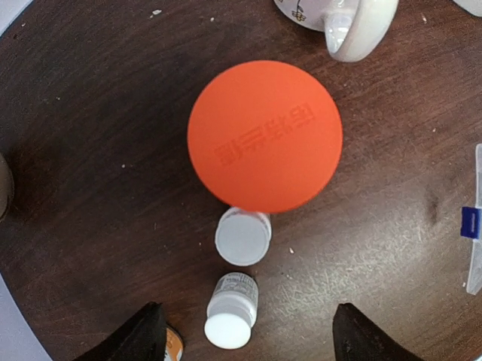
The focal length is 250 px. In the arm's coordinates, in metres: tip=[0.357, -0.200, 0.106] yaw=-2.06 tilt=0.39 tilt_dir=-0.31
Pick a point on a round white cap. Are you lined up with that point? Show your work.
Round white cap: pixel (227, 330)
Going straight down, the gripper lands at: (259, 251)
Error right in the picture ≈ -0.017 m
Error up in the picture ≈ -0.035 m
Picture right, in the arm's axes = (cos(yaw), sin(yaw)) = (cos(-2.06), sin(-2.06)) = (-0.470, -0.883)
Picture up, in the arm's axes = (-sin(yaw), cos(yaw)) = (0.883, -0.470)
Move = error right × picture right + error up × picture up = -0.017 × (-0.470, -0.883) + (-0.035) × (0.883, -0.470) = (-0.023, 0.031) m
Goal = tip + move = (0.357, -0.200) + (-0.023, 0.031) = (0.334, -0.169) m
Distance to move = √((-0.023)² + 0.031²) = 0.039 m
Lined up (within 0.02 m)? 0.039 ≥ 0.02, so no
